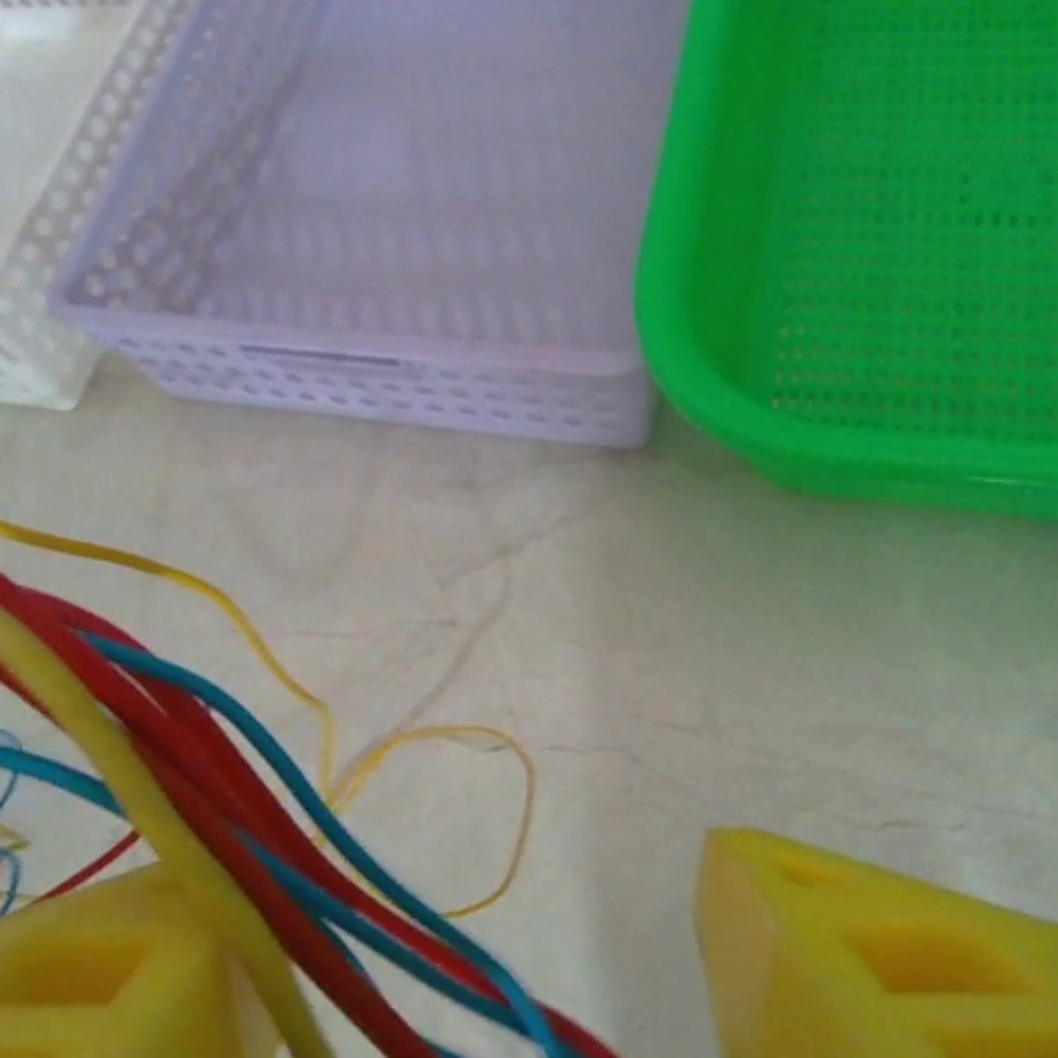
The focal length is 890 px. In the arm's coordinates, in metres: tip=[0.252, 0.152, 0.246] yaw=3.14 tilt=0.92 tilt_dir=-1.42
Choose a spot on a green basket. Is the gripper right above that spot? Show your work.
Green basket: at (924, 287)
Going straight down, the gripper lands at: (626, 934)
Offset right in the image ≈ 0.142 m
Offset up in the image ≈ 0.243 m
Image right, in the arm's axes = (cos(yaw), sin(yaw)) = (cos(3.14), sin(3.14)) = (-1.000, 0.002)
Image up, in the arm's axes = (-sin(yaw), cos(yaw)) = (-0.002, -1.000)
Move = offset right × image right + offset up × image up = 0.142 × (-1.000, 0.002) + 0.243 × (-0.002, -1.000) = (-0.142, -0.243) m
Target = tip + move = (0.252, 0.152) + (-0.142, -0.243) = (0.110, -0.091) m
Distance to move = √((-0.142)² + (-0.243)²) = 0.281 m
Lined up (within 0.02 m)? 0.281 ≥ 0.02, so no
